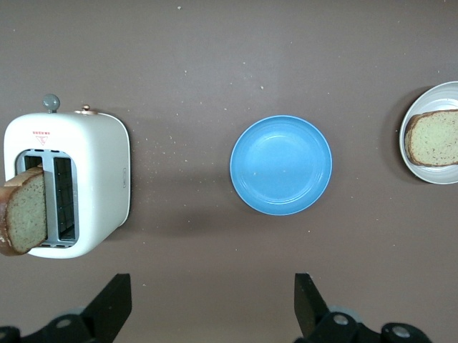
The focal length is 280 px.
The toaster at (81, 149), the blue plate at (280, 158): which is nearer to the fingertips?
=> The toaster
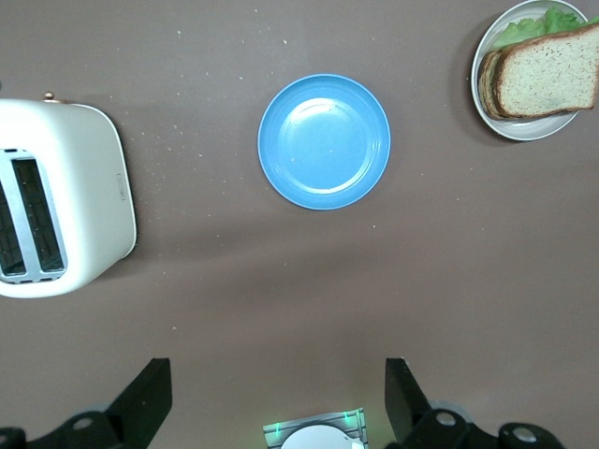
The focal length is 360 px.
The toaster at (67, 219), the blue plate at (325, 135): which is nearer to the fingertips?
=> The toaster
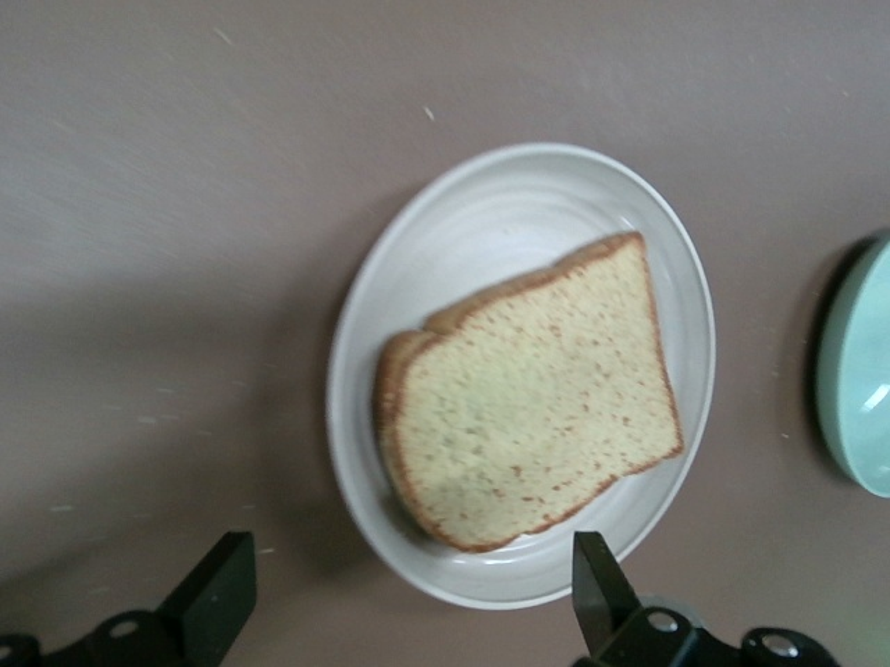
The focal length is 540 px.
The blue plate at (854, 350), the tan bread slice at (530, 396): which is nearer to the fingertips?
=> The tan bread slice
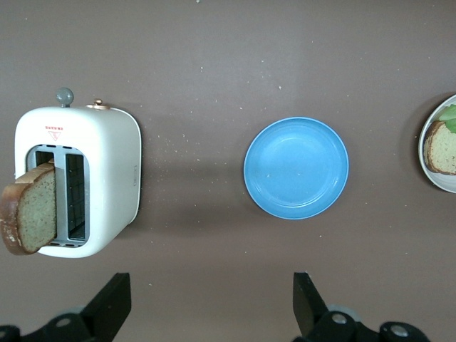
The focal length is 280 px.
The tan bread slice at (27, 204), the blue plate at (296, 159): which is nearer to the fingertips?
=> The tan bread slice
